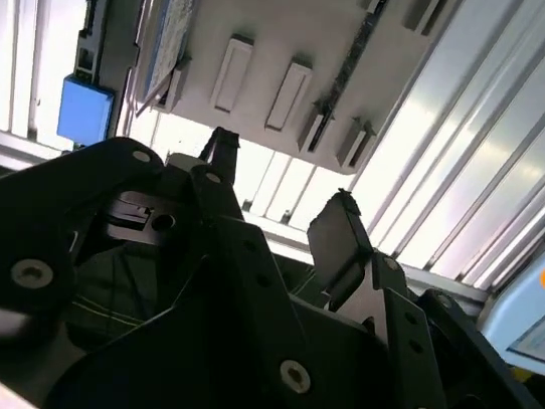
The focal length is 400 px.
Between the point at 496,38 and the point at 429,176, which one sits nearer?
the point at 496,38

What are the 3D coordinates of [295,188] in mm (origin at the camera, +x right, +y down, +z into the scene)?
(21, -15, 370)

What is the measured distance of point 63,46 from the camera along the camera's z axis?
0.987ft

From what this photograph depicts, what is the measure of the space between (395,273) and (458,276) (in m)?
0.353

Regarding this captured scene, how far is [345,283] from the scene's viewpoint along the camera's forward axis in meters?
0.126

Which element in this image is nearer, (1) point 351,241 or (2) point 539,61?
(1) point 351,241

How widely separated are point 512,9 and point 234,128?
8.73 inches

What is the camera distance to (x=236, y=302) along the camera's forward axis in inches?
2.86

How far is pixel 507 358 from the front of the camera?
0.440m

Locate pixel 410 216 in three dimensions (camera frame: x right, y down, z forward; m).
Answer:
(0.131, 0.012, 0.386)

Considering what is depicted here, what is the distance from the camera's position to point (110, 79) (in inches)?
6.37

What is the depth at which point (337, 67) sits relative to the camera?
1.001 feet

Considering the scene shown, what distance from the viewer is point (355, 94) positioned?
0.316 metres

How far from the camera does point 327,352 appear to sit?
8.2 cm

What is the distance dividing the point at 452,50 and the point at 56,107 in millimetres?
321

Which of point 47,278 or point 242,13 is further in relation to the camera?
point 242,13

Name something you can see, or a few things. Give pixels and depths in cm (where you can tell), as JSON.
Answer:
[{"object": "disk", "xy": [164, 35]}, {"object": "tray", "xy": [279, 16], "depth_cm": 28.4}]

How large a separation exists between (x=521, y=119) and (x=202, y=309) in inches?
13.79
